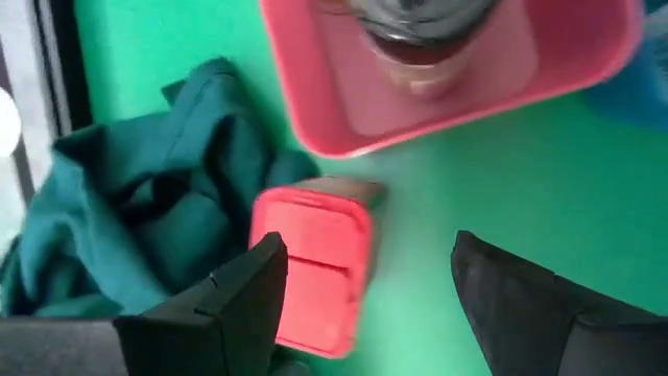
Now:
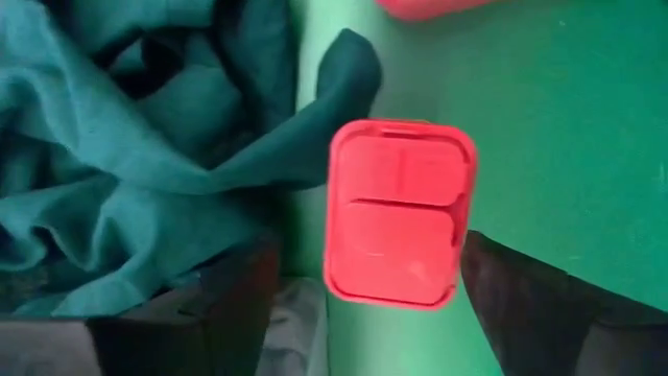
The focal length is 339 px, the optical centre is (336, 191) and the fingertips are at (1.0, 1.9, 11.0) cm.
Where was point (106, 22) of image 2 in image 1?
[125, 169]
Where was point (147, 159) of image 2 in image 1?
[143, 296]
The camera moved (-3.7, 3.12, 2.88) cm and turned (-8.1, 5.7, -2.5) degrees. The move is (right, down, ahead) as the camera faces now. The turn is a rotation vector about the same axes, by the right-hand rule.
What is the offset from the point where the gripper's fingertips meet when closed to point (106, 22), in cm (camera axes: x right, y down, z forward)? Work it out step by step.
Same point in image 1: (125, 169)
Lens distortion: small
Corrected for the turn = (125, 169) rotated by (8.1, -5.7, 2.5) degrees = (72, 106)
Shift in y = 106 - 22 = 84 px
Pixels from centre = 106 - 191 = -85 px
Depth = (focal length * move down - pixels from centre * move ahead) / shift = (339 * 3.12 - (-85) * 2.88) / 84 = (1057.68 - (-244.8)) / 84 = 1302.48 / 84 = 15.5 cm
Right of the camera ≈ -10.7 cm
Down from the camera ≈ -7.8 cm
From the fingertips = (right, down, depth) - fingertips = (-10.7, -7.8, 15.5) - (1.0, 1.9, 11.0) = (-11.7, -9.7, 4.5) cm
Would the fingertips close on that exact spot? no
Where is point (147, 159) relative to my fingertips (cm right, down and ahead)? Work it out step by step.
Same point in image 1: (143, 296)
Lens distortion: small
Corrected for the turn = (143, 296) rotated by (8.1, -5.7, 2.5) degrees = (99, 241)
Shift in y = 241 - 159 = 82 px
Pixels from centre = 241 - 191 = 50 px
Depth = (focal length * move down - pixels from centre * move ahead) / shift = (339 * 3.12 - 50 * 2.88) / 82 = (1057.68 - 144) / 82 = 913.68 / 82 = 11.1 cm
Right of the camera = (x - centre x) * depth / focal length = (147 - 336) * 11.1 / 339 = -6.2 cm
Down from the camera = (y - centre y) * depth / focal length = (159 - 191) * 11.1 / 339 = -1.0 cm
From the fingertips = (right, down, depth) - fingertips = (-6.2, -1.0, 11.1) - (1.0, 1.9, 11.0) = (-7.2, -2.9, 0.1) cm
Would the fingertips close on that exact spot? no
